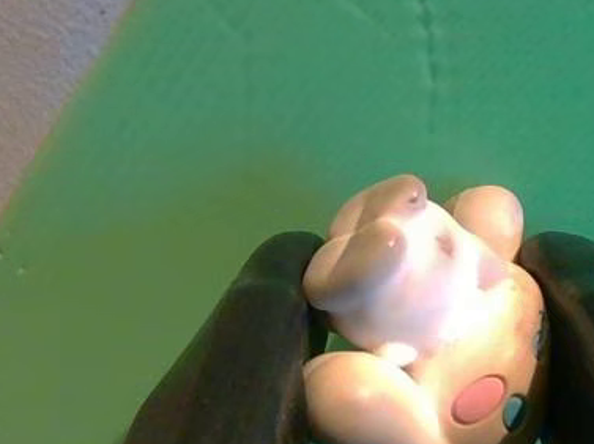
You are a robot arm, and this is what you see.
(1) What's the depth of the surface at x=575, y=55 in this frame?
Solution: 8.9 centimetres
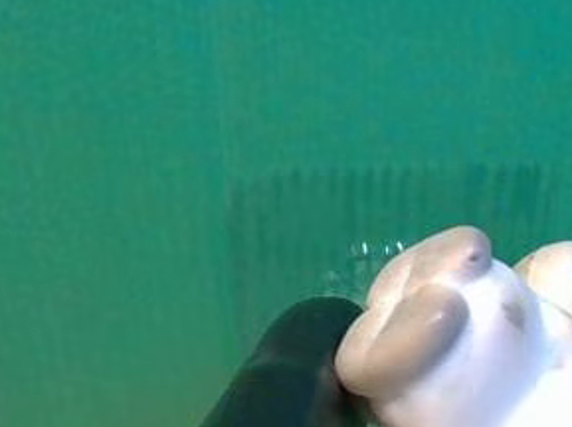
(2) What's the depth of the surface at x=105, y=46 in this frame?
Solution: 12.2 centimetres
